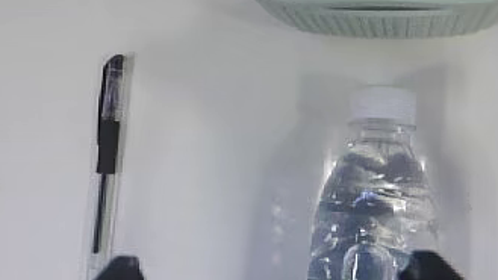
**Taking rightward in the camera view as positive, is the sideways position of the bottle cap at (373, 103) minus that of the gripper negative or positive?
A: positive
B: negative**
A

**Someone sharing the camera's viewpoint is told to glance toward the bottle cap at (373, 103). With 12 o'clock straight ahead, should they glance nearer 3 o'clock or 9 o'clock?
A: 9 o'clock
B: 3 o'clock**
B

